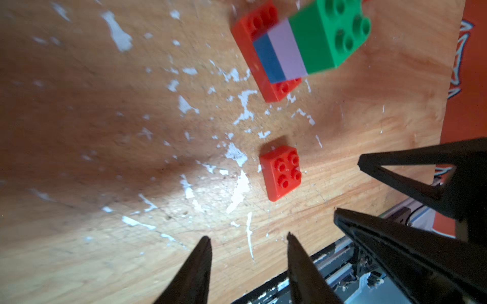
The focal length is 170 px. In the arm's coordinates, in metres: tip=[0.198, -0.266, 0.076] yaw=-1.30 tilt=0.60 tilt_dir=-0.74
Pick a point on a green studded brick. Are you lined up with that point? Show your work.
Green studded brick: pixel (330, 26)
Going straight down, the gripper lands at: (210, 199)
Offset right in the picture ≈ 0.039 m
Offset up in the picture ≈ 0.106 m
Picture right, in the arm's axes = (cos(yaw), sin(yaw)) = (cos(-1.30), sin(-1.30)) = (0.267, -0.964)
Picture up, in the arm's axes = (-sin(yaw), cos(yaw)) = (0.964, 0.267)
Move = offset right × picture right + offset up × picture up = 0.039 × (0.267, -0.964) + 0.106 × (0.964, 0.267) = (0.113, -0.009) m
Goal = tip + move = (0.198, -0.266) + (0.113, -0.009) = (0.311, -0.275) m
Length of the move = √(0.113² + (-0.009)²) = 0.113 m
Lined up (within 0.02 m)? 0.113 ≥ 0.02, so no
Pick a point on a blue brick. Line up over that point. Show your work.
Blue brick: pixel (262, 45)
Going straight down, the gripper lands at: (210, 199)
Offset right in the picture ≈ 0.032 m
Offset up in the picture ≈ 0.112 m
Picture right, in the arm's axes = (cos(yaw), sin(yaw)) = (cos(-1.30), sin(-1.30)) = (0.267, -0.964)
Picture up, in the arm's axes = (-sin(yaw), cos(yaw)) = (0.964, 0.267)
Move = offset right × picture right + offset up × picture up = 0.032 × (0.267, -0.964) + 0.112 × (0.964, 0.267) = (0.117, -0.001) m
Goal = tip + move = (0.198, -0.266) + (0.117, -0.001) = (0.315, -0.267) m
Length of the move = √(0.117² + (-0.001)²) = 0.117 m
Lined up before moving (within 0.02 m)? 0.117 ≥ 0.02, so no
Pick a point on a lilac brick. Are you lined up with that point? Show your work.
Lilac brick: pixel (281, 36)
Going straight down, the gripper lands at: (210, 199)
Offset right in the picture ≈ 0.031 m
Offset up in the picture ≈ 0.110 m
Picture right, in the arm's axes = (cos(yaw), sin(yaw)) = (cos(-1.30), sin(-1.30)) = (0.267, -0.964)
Picture up, in the arm's axes = (-sin(yaw), cos(yaw)) = (0.964, 0.267)
Move = offset right × picture right + offset up × picture up = 0.031 × (0.267, -0.964) + 0.110 × (0.964, 0.267) = (0.114, -0.001) m
Goal = tip + move = (0.198, -0.266) + (0.114, -0.001) = (0.312, -0.267) m
Length of the move = √(0.114² + (-0.001)²) = 0.114 m
Lined up (within 0.02 m)? 0.114 ≥ 0.02, so no
